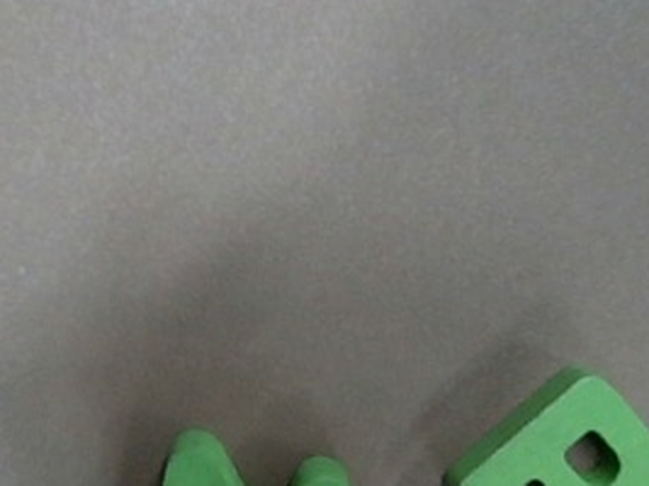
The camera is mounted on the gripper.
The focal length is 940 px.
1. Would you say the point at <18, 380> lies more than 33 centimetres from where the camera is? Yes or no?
no
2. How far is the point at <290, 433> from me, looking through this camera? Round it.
15 centimetres
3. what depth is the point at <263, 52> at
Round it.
14 centimetres
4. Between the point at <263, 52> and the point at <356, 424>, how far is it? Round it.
6 centimetres
